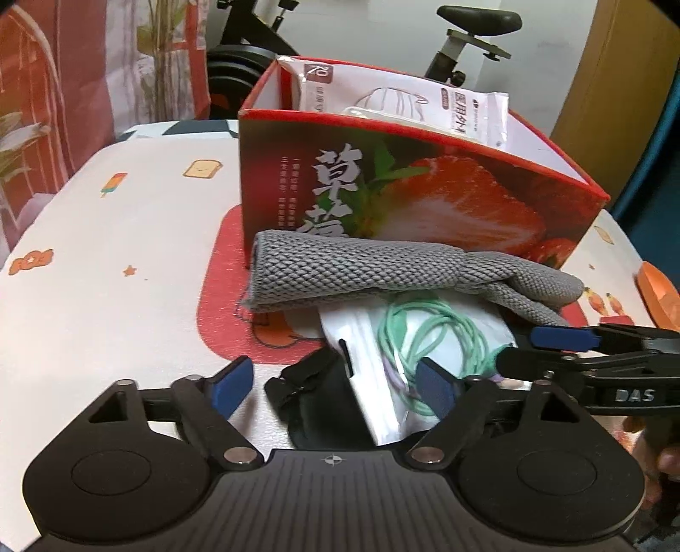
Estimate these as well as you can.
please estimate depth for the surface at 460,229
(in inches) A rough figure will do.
~9 inches
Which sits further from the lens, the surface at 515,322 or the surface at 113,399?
The surface at 515,322
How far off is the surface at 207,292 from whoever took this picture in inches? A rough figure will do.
~9 inches
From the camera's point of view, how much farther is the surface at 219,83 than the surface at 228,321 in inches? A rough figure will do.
~20 inches
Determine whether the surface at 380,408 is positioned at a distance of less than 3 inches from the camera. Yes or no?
No
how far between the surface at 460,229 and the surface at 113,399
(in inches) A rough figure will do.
~9 inches
